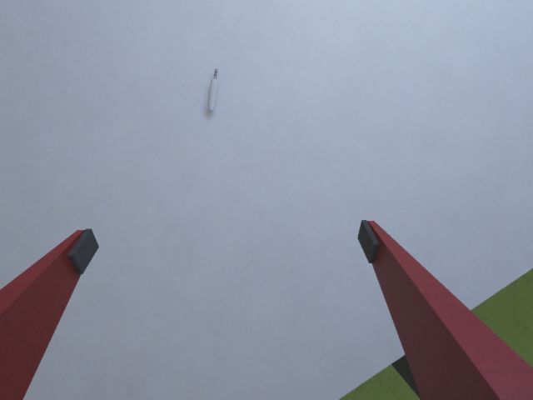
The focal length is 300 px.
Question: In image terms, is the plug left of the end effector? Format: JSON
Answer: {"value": true}

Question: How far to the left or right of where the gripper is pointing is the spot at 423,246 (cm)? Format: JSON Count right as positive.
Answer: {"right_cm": 22.6}

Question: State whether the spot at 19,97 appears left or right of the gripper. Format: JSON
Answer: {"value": "left"}

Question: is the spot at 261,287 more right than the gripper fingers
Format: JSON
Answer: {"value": true}

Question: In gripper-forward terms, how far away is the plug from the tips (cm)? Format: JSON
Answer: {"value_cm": 27.2}

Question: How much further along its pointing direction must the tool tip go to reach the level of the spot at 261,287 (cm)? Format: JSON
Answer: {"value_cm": 15.2}

